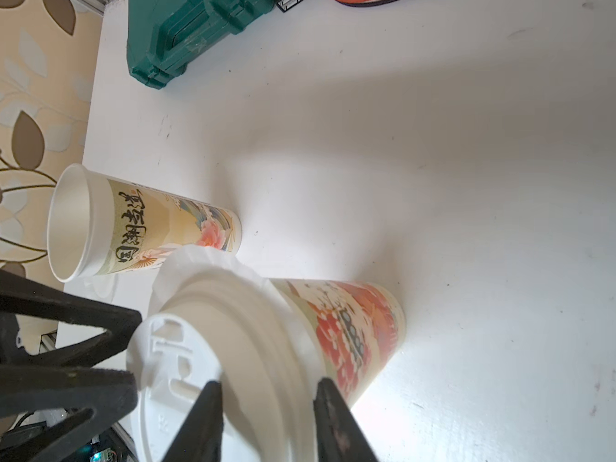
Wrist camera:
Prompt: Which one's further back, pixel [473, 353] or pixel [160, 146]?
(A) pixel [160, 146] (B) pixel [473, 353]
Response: (A)

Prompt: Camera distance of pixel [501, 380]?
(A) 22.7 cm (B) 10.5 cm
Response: (A)

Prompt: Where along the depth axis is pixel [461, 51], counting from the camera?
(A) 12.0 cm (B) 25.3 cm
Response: (B)

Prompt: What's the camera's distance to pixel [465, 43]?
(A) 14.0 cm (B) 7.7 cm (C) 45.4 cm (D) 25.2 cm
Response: (D)

